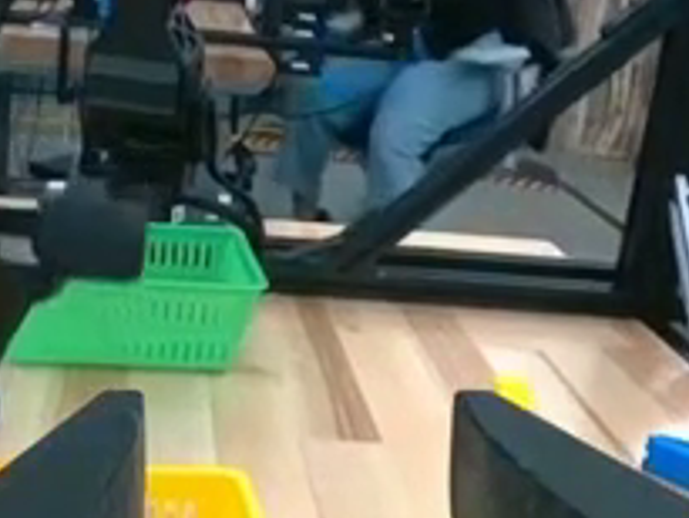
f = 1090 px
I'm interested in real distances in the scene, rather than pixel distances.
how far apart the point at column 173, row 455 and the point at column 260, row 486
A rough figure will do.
Approximately 2 in.
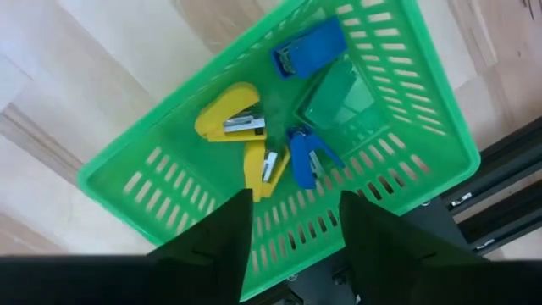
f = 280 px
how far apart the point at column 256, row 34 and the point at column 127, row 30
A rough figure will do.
Approximately 3 in.
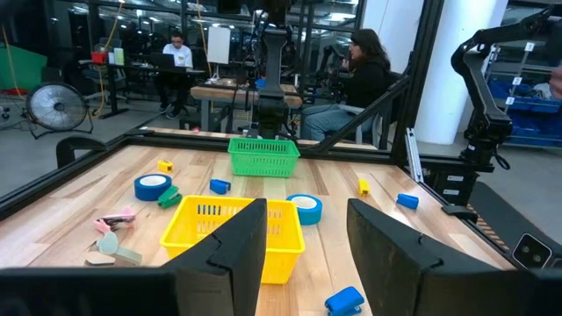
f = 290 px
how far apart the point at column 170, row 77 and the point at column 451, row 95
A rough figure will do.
Approximately 140 in.
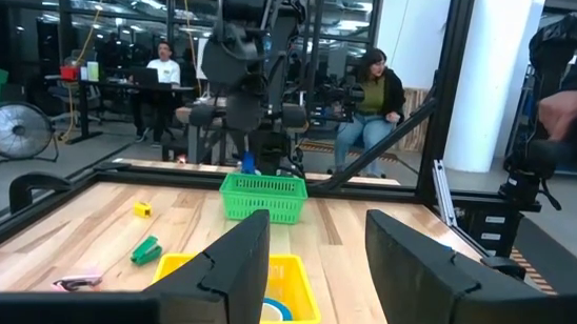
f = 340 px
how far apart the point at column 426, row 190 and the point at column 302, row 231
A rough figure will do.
Approximately 13 in.
